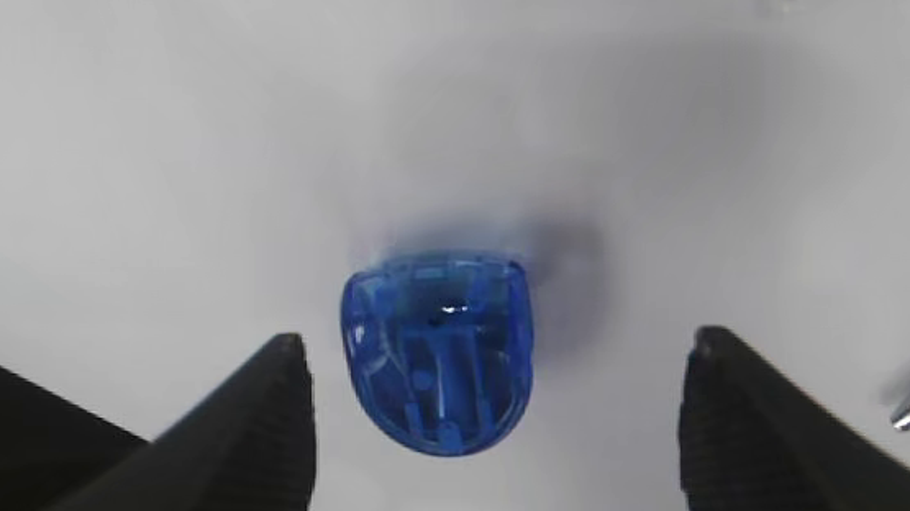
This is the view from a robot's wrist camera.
Query: Find the true width of the blue translucent pencil sharpener.
A) 1.8 centimetres B) 3.7 centimetres
Result: B) 3.7 centimetres
